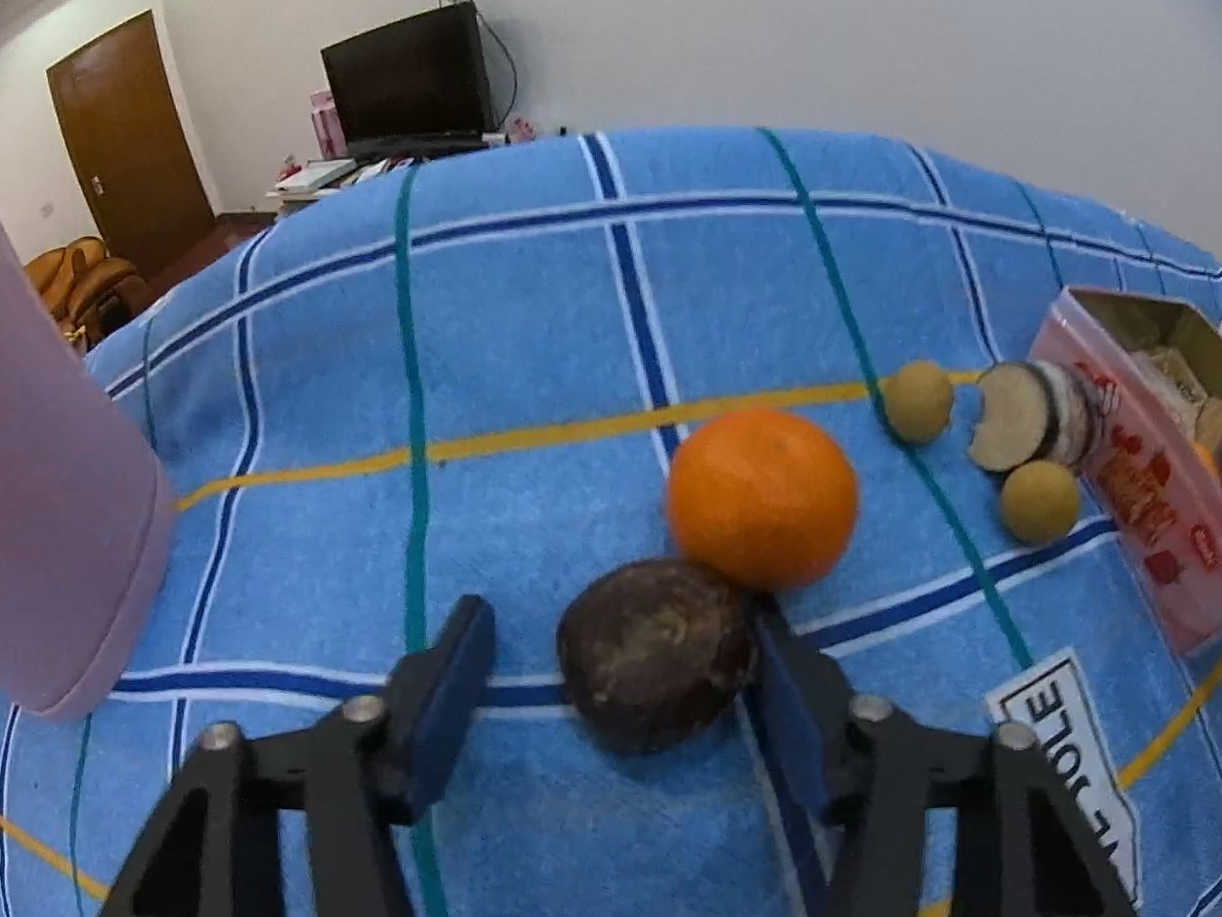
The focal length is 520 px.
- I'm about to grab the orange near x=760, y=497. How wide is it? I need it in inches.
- I'd say 1.8 in.
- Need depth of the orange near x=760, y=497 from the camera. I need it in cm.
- The depth is 10.8 cm.
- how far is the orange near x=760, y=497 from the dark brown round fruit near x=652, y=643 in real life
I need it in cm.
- About 3.8 cm.
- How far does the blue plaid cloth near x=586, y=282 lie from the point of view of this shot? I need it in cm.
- Roughly 17.0 cm from the viewpoint.
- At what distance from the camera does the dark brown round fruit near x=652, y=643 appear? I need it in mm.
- Its depth is about 98 mm.
